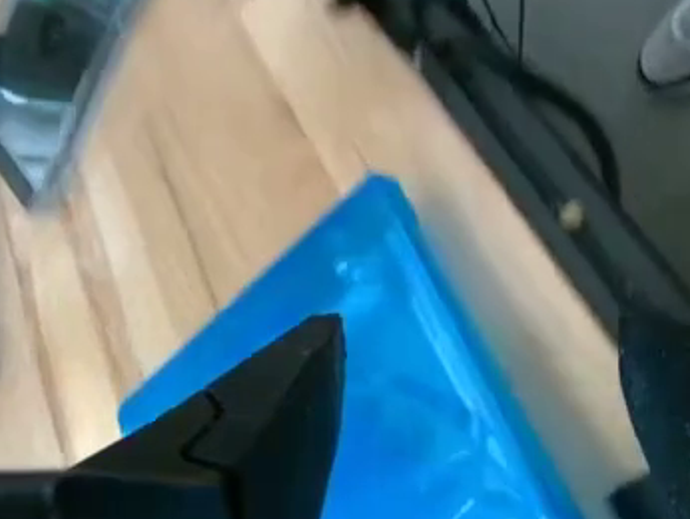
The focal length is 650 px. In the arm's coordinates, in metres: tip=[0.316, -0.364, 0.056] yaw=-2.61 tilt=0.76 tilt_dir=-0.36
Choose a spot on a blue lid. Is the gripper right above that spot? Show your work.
Blue lid: at (443, 494)
Where the gripper would land: (582, 334)
Gap right in the image ≈ -0.028 m
Gap up in the image ≈ -0.036 m
Image right, in the arm's axes = (cos(yaw), sin(yaw)) = (cos(-2.61), sin(-2.61)) = (-0.862, -0.507)
Image up, in the arm's axes = (-sin(yaw), cos(yaw)) = (0.507, -0.862)
Move = gap right × image right + gap up × image up = -0.028 × (-0.862, -0.507) + (-0.036) × (0.507, -0.862) = (0.006, 0.045) m
New position = tip + move = (0.316, -0.364) + (0.006, 0.045) = (0.322, -0.319) m
Distance to move = √(0.006² + 0.045²) = 0.045 m
Lined up (within 0.02 m)? 0.045 ≥ 0.02, so no
